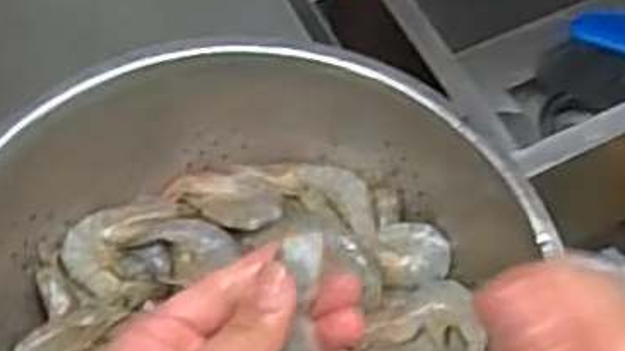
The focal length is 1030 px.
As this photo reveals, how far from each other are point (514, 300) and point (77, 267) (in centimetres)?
29.2

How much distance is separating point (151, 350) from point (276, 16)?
1.416 feet

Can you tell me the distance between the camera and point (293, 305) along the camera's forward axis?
0.407m

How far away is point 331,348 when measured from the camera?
420 millimetres

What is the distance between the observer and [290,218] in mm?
608

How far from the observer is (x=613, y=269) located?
3.511ft

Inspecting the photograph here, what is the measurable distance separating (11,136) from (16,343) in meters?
0.117

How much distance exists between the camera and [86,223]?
0.617 m

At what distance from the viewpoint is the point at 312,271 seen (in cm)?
41.1

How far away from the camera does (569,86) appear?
52.33 inches

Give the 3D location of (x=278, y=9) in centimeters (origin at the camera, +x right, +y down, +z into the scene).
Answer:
(-2.6, -12.7, 78.2)

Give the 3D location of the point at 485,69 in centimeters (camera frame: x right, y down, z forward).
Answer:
(22.7, -13.9, 133.6)

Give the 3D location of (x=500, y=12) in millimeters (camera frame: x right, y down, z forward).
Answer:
(215, -186, 1162)

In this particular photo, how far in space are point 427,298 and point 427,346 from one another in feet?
0.097

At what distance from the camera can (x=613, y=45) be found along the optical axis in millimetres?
1279

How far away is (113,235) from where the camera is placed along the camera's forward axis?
2.016ft

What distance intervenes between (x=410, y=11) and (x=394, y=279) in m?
0.415
